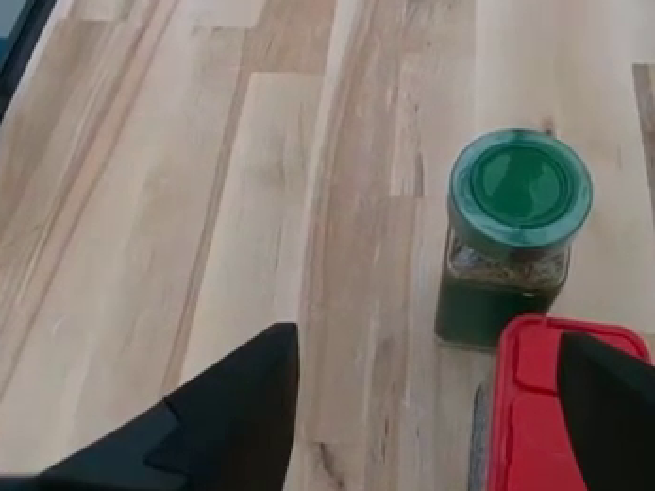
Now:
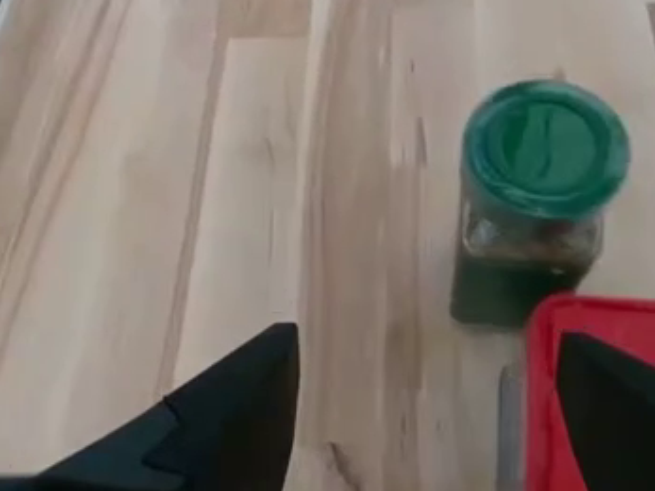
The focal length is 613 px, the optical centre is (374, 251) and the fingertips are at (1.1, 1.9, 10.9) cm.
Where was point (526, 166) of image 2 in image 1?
[506, 200]
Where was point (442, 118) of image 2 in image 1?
[439, 154]
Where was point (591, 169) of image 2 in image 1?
[562, 206]
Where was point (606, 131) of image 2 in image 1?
[576, 175]
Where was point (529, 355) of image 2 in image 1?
[499, 368]
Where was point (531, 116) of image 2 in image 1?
[512, 158]
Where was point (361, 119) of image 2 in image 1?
[366, 151]
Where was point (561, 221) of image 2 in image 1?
[533, 251]
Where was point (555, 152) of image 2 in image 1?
[532, 190]
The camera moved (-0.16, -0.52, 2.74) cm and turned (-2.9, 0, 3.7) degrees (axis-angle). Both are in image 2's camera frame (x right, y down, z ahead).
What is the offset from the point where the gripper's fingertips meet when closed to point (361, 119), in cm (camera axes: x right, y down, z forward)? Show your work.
Same point in image 1: (366, 151)
Lens distortion: small
Corrected for the turn = (366, 151) rotated by (2.9, 0, -3.7) degrees = (358, 120)
Shift in x = 358 - 361 = -3 px, too small to triangulate
Estimated depth ~ 30.4 cm
Right of the camera = (x - centre x) * depth / focal length = (361 - 374) * 30.4 / 613 = -0.6 cm
Down from the camera = (y - centre y) * depth / focal length = (119 - 251) * 30.4 / 613 = -6.5 cm
From the fingertips = (right, down, depth) - fingertips = (-0.6, -6.5, 30.4) - (1.1, 1.9, 10.9) = (-1.7, -8.4, 19.5) cm
If I closed now, would that point be between the fingertips? no
